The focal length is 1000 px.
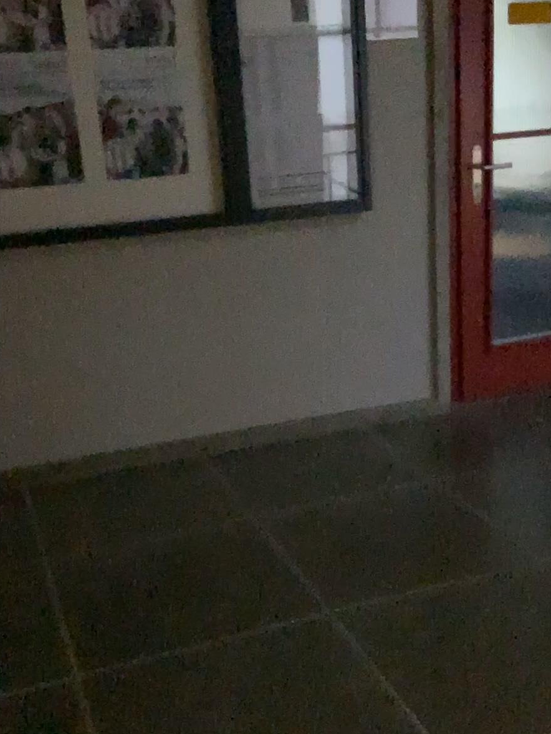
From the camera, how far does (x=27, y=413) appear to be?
3.69 m

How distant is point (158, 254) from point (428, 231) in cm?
110

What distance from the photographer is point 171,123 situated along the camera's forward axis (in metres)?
3.61

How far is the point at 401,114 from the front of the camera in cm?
388

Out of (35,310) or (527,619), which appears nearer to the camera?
(527,619)

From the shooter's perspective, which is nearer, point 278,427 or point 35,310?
point 35,310

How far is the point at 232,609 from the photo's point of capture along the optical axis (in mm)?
2746

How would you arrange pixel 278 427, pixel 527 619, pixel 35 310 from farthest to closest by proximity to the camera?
1. pixel 278 427
2. pixel 35 310
3. pixel 527 619

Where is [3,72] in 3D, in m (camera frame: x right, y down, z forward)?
(-0.90, -0.98, 3.39)

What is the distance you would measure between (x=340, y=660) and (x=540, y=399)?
215 cm

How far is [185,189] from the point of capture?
12.1 feet

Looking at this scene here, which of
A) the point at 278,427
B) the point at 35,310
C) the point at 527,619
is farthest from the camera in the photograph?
the point at 278,427

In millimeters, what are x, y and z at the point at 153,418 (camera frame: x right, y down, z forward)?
(-469, 197, 3850)

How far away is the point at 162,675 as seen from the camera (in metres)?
2.44

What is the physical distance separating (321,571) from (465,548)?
0.45 m

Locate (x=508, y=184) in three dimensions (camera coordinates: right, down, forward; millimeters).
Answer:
(983, -771, 4208)

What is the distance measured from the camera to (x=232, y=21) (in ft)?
11.8

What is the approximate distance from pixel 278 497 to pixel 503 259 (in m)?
1.58

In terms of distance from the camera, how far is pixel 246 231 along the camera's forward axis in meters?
3.80

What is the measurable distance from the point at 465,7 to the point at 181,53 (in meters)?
1.17

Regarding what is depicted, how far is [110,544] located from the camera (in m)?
3.18

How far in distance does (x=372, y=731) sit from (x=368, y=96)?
8.13 ft
